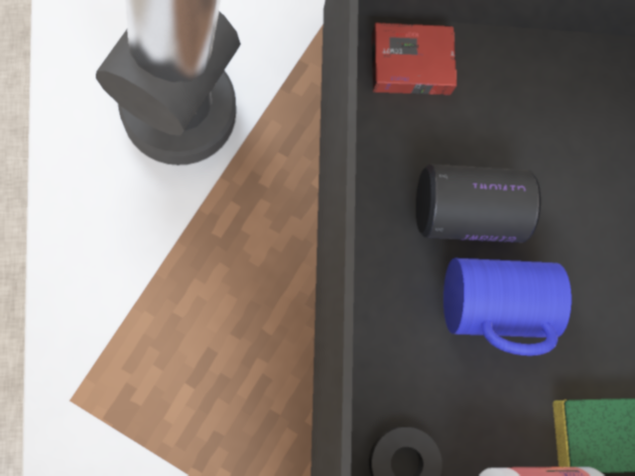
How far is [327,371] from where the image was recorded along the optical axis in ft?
2.039

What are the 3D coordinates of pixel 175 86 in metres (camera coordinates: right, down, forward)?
(-0.120, -0.128, 0.631)

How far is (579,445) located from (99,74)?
1.846ft

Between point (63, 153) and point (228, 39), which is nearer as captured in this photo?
point (228, 39)

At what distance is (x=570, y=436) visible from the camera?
28.41 inches

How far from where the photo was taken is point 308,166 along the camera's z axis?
31.18 inches

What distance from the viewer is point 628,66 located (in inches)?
33.70

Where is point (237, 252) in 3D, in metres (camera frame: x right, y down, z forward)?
(-0.082, 0.015, 0.764)

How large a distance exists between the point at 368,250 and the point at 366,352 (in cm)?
10.5

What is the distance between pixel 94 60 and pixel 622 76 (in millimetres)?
587

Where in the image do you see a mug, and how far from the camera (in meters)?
[507,301], 0.703 meters

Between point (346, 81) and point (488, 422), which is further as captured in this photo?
point (488, 422)

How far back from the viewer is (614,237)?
80.7cm

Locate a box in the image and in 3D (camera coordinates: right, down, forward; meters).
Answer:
(413, 59), at (0.103, -0.192, 0.802)

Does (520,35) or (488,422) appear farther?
(520,35)

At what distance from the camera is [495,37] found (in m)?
0.847

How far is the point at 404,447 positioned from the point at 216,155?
0.354m

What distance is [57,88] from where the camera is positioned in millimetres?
783

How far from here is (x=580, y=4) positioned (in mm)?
802
